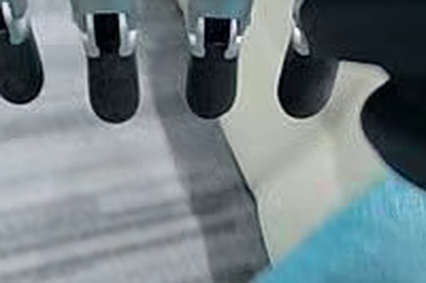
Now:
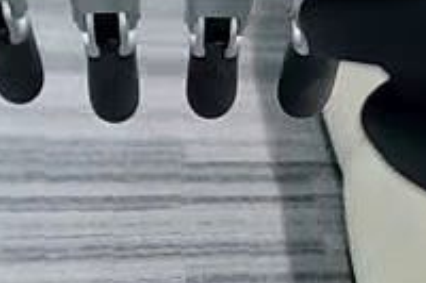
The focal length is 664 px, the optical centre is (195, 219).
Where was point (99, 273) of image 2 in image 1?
out of view
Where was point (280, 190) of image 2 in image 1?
[200, 225]
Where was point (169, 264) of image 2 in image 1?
out of view
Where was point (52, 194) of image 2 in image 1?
out of view
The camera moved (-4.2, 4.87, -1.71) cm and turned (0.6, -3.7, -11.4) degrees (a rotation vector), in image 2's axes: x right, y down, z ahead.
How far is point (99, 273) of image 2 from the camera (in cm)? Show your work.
Same point in image 1: out of view, so can't triangulate
Depth by eye ≈ 62.0 cm
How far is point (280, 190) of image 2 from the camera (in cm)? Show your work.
Same point in image 1: (200, 225)
Lens distortion: small
With the camera's turn undone = (200, 225) rotated by (-0.6, 3.7, 11.4) degrees = (241, 237)
Parallax in y = 237 - 190 = 47 px
Pixels from centre = 237 - 219 = 18 px
Depth = (focal length × move down - pixels from centre × move ahead) / parallax = (664 × 4.87 - 18 × (-1.71)) / 47 = (3233.68 - (-30.78)) / 47 = 3264.46 / 47 = 69.5 cm
